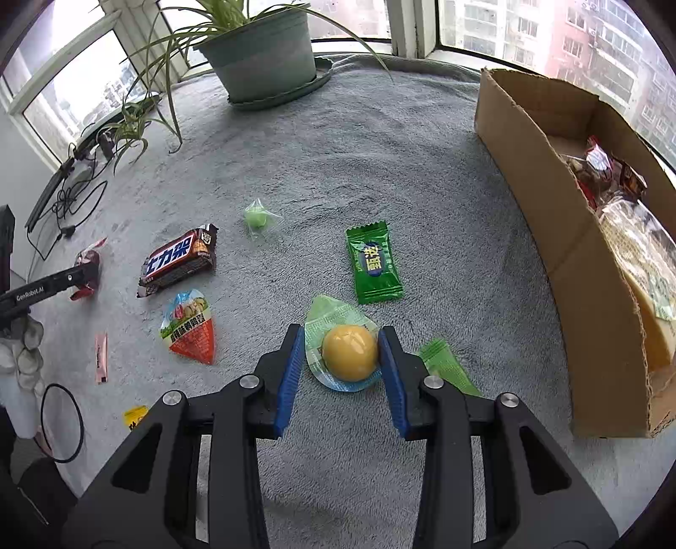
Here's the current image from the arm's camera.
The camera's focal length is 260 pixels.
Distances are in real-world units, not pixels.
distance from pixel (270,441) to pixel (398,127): 249 millimetres
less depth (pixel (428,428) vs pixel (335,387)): pixel (428,428)
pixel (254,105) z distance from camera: 258 millimetres
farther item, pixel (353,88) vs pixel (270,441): pixel (353,88)
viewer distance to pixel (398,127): 202 millimetres
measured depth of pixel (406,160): 181 millimetres
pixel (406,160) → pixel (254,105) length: 204 millimetres
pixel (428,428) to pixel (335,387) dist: 62 millimetres
